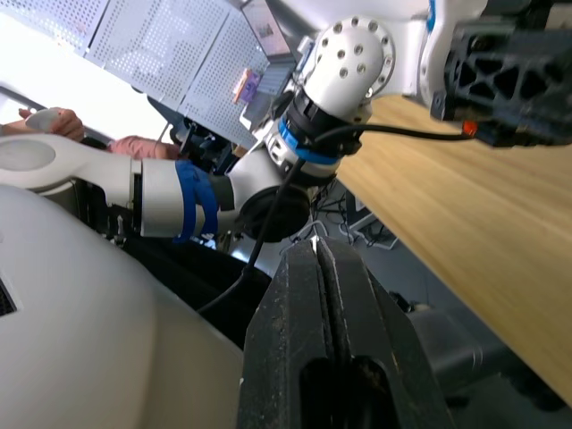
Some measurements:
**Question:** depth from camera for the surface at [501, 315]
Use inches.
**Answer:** 11

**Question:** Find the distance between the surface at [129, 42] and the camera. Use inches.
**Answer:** 46

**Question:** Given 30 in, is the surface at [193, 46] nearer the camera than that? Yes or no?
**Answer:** No

